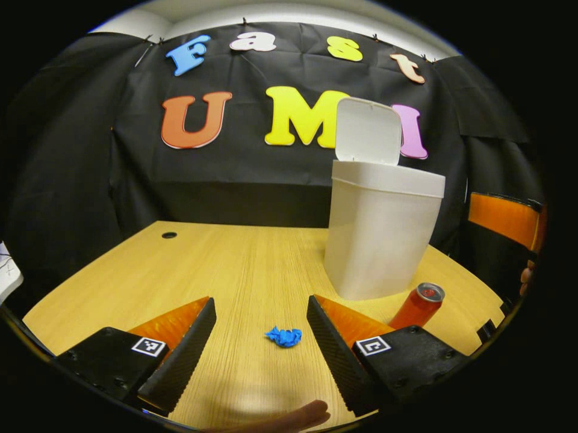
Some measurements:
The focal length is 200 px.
(1) What's the depth of the spot at (207, 166) in this frame (millimetres)? No need to be exact.
Solution: 630 millimeters
(2) what depth is the spot at (329, 151) at
(in millimetres) No need to be exact.
Solution: 682 millimeters
(3) I want to know how far the spot at (156, 299) is from the camera. (in millimetres) No need to be exact.
Solution: 252 millimeters
(4) distance camera the spot at (108, 282)
(in millimetres) No need to be exact.
Solution: 243 millimeters
(5) Need depth of the spot at (129, 110) from the camera. (in millimetres) No need to be exact.
Solution: 458 millimeters
(6) Not the pixel distance, the real one: how far is the spot at (303, 318) from the spot at (129, 110) (millimetres)? No need to be exact.
Solution: 972 millimeters
(7) Roughly how far is the spot at (207, 166) from the spot at (329, 151) in the actual scene (millimetres)? No need to be exact.
Solution: 455 millimeters
(8) Using depth, how far is the spot at (156, 299) from the spot at (108, 282) (millimetres)? No need to be exact.
Solution: 142 millimeters
